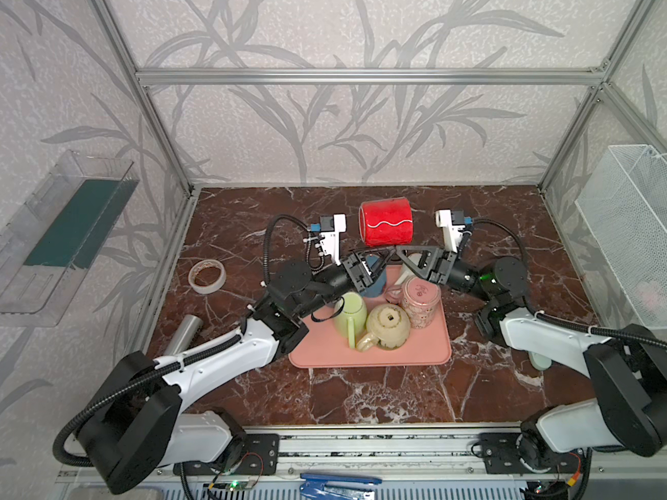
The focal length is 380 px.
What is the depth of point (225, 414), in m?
0.68
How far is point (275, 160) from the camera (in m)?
1.21
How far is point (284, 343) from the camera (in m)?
0.61
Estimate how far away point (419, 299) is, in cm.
84.9
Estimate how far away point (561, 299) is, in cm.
98.5
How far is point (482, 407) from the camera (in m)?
0.82
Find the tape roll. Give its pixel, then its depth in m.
(214, 287), 0.984 m
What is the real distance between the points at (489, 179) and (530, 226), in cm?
22.3
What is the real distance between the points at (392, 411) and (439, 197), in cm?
66.6
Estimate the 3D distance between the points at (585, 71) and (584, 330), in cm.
75.4
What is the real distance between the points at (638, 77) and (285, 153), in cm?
94.3
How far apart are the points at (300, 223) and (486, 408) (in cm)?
57.3
